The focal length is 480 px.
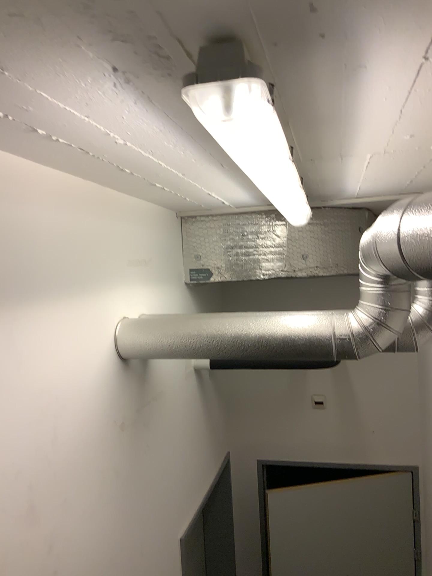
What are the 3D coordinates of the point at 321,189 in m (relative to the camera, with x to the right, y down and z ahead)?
(0.42, -0.36, 1.87)

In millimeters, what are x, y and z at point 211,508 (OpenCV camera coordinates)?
(-23, 1455, 3076)

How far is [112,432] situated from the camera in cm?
158

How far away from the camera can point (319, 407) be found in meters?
3.08

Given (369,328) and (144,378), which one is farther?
(144,378)

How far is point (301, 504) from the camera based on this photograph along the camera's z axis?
2.81 meters

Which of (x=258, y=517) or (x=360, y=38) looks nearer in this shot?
(x=360, y=38)

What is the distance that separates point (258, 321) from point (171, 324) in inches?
11.6

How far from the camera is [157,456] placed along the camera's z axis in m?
1.96

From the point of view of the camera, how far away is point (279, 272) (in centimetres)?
232

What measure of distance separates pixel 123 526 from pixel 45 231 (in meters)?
1.03

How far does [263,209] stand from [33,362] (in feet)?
4.25

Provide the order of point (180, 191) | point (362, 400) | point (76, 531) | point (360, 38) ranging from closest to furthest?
point (360, 38)
point (76, 531)
point (180, 191)
point (362, 400)

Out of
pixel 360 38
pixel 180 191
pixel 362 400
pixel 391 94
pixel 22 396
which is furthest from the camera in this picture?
pixel 362 400

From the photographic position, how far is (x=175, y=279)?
89.8 inches

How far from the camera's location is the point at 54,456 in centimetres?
124

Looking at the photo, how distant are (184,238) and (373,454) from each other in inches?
72.9

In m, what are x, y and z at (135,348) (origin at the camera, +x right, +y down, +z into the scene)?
(-0.27, 0.22, 1.60)

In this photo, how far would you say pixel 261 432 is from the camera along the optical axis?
3.16 m

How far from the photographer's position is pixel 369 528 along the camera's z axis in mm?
2910

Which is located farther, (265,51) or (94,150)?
(94,150)

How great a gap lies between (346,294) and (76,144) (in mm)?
2327

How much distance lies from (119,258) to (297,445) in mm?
2021
